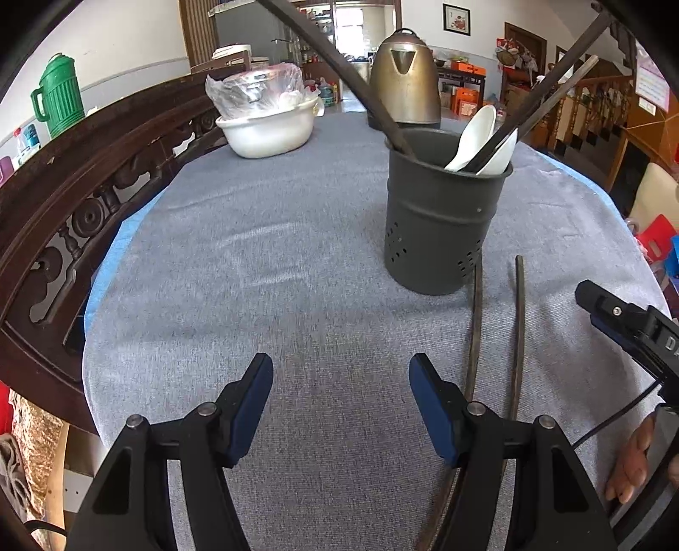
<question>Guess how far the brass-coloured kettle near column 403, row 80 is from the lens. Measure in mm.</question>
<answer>338 mm</answer>
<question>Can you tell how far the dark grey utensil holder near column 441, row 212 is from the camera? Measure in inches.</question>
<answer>5.3 in</answer>
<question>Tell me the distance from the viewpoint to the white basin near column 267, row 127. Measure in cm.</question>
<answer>32.4 cm</answer>
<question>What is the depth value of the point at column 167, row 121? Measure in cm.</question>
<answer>34.4 cm</answer>
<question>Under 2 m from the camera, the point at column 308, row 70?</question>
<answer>no</answer>
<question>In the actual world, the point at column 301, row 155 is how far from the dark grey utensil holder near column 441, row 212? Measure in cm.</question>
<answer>31.0 cm</answer>
